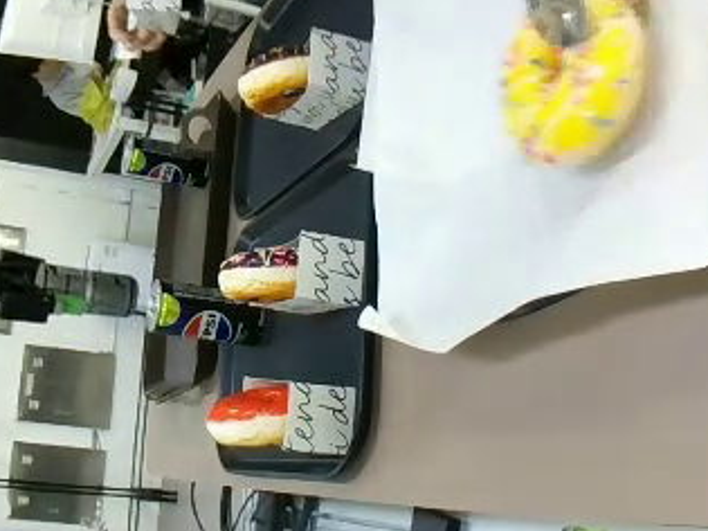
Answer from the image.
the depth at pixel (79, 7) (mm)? 2514 millimetres
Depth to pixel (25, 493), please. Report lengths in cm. 322.3 centimetres
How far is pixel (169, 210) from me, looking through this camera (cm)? 119.3 centimetres
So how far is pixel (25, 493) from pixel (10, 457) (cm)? 17.1 centimetres
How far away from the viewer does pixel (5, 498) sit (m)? 3.186 metres
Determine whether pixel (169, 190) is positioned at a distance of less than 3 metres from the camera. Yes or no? yes
